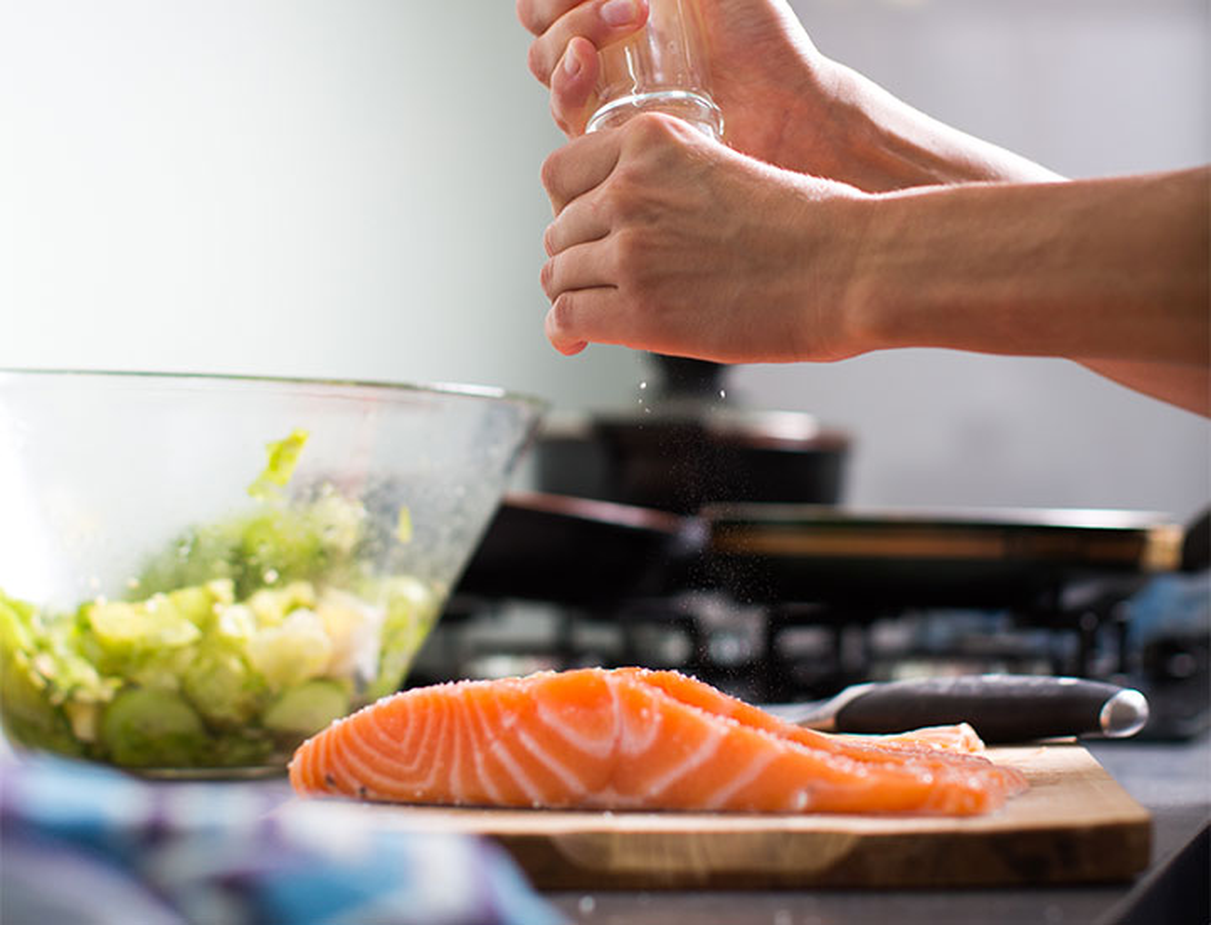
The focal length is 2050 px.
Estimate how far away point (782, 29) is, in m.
0.81
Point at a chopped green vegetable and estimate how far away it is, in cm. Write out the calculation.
Pixel: (280, 465)
Opposite edges: (258, 496), (301, 431)
Size in the image = √((301 - 258)² + (496 - 431)²) = 78 px
Physical size ≈ 2.7 cm
Distance = focal length × physical size / size in the image = 2050 × 2.7 / 78 = 71.0 cm
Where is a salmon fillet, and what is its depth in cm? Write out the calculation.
Pixel: (628, 754)
Opposite edges: (310, 739), (1021, 779)
Size in the image = √((1021 - 310)² + (779 - 739)²) = 712 px
Physical size ≈ 20.8 cm
Distance = focal length × physical size / size in the image = 2050 × 20.8 / 712 = 59.9 cm
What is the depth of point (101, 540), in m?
0.70
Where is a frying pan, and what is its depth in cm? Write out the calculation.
Pixel: (930, 552)
Opposite edges: (708, 555), (1179, 552)
Size in the image = √((1179 - 708)² + (555 - 552)²) = 471 px
Physical size ≈ 25.8 cm
Distance = focal length × physical size / size in the image = 2050 × 25.8 / 471 = 112.3 cm
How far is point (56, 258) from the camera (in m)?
1.45
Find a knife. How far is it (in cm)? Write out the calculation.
Pixel: (981, 708)
Opposite edges: (766, 708), (1146, 705)
Size in the image = √((1146 - 766)² + (708 - 705)²) = 380 px
Physical size ≈ 13.0 cm
Distance = focal length × physical size / size in the image = 2050 × 13.0 / 380 = 70.1 cm
